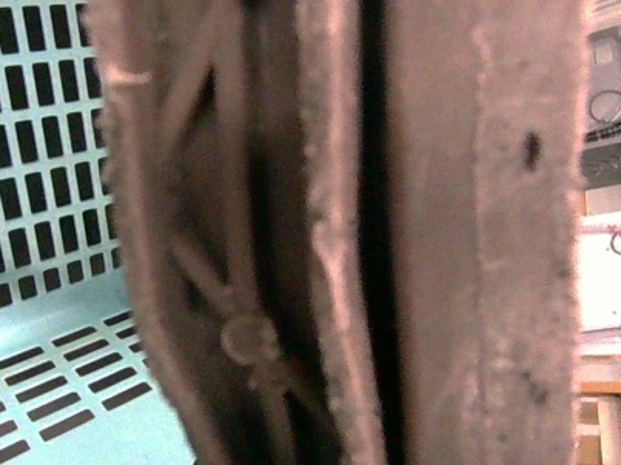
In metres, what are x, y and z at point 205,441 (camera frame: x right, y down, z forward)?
(-0.010, 0.020, 0.058)

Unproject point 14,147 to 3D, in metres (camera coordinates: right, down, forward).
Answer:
(-0.144, -0.041, 0.290)

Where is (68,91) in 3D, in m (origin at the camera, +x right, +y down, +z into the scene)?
(-0.122, -0.071, 0.303)

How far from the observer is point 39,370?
11.33 inches

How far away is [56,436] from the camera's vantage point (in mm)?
248

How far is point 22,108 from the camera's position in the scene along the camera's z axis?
28.8 centimetres

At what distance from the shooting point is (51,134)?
0.302 m

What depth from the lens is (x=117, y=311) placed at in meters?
0.330

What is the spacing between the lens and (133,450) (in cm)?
24.0

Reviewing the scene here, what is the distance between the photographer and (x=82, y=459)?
23.7cm

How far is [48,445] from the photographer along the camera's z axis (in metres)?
0.244

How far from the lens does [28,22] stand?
279 mm
